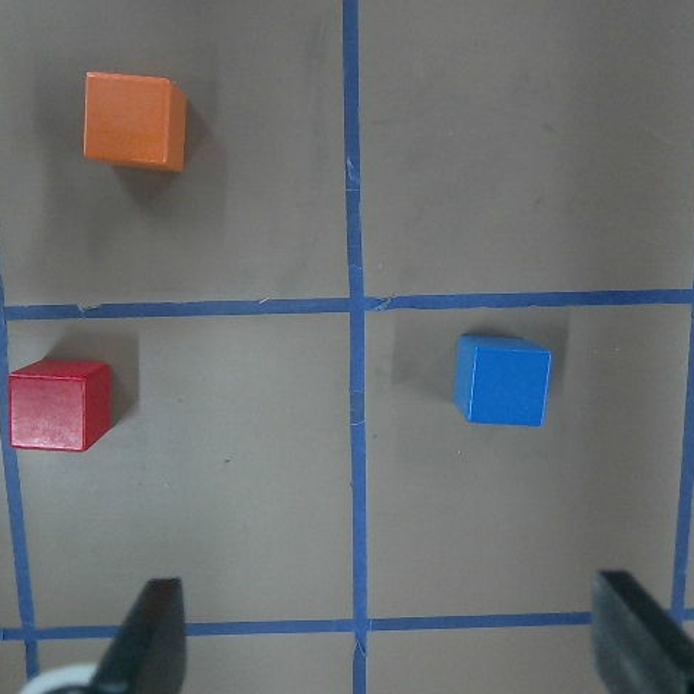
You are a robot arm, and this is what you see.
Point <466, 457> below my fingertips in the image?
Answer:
No.
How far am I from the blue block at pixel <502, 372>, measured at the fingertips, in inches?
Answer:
The gap between the jaw tips and the blue block at pixel <502, 372> is about 11.1 in.
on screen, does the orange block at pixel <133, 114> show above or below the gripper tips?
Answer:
The orange block at pixel <133, 114> appears above the gripper tips in the photo.
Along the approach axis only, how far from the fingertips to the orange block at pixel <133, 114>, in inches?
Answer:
Depth-wise, along the approach, the orange block at pixel <133, 114> lies in front of the fingers by 9.8 in.
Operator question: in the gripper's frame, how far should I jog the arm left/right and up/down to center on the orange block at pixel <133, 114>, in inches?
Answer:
The alignment correction needed for the orange block at pixel <133, 114> in gripper coordinates is 5.1 in left and 6.8 in up.
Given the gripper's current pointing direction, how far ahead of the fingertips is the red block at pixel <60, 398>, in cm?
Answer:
The approach depth from the fingertips to the red block at pixel <60, 398> is about 26.0 cm.
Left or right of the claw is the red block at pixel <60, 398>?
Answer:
Measured against the claw, the red block at pixel <60, 398> lies left.
